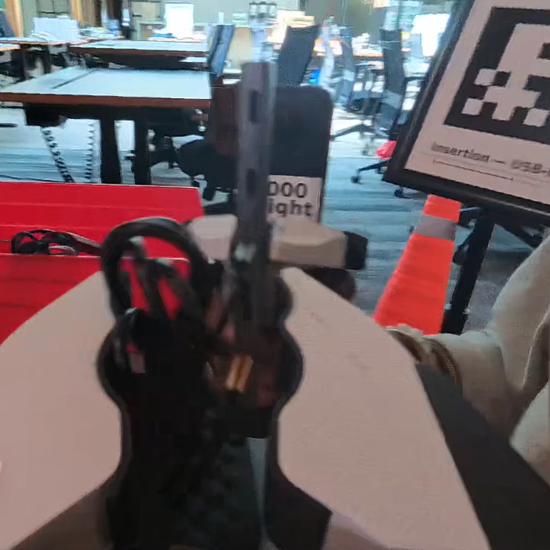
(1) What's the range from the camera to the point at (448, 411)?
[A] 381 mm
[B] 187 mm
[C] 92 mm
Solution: [C] 92 mm
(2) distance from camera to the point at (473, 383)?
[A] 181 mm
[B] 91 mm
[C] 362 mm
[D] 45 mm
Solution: [C] 362 mm
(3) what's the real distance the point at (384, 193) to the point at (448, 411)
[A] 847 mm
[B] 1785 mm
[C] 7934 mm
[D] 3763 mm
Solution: [D] 3763 mm
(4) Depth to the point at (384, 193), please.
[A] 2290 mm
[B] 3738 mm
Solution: [B] 3738 mm
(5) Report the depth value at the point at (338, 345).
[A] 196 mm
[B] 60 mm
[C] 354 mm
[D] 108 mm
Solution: [D] 108 mm
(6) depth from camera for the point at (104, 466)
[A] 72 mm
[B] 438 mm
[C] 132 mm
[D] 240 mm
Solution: [A] 72 mm
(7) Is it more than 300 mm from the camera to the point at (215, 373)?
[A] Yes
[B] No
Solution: [B] No
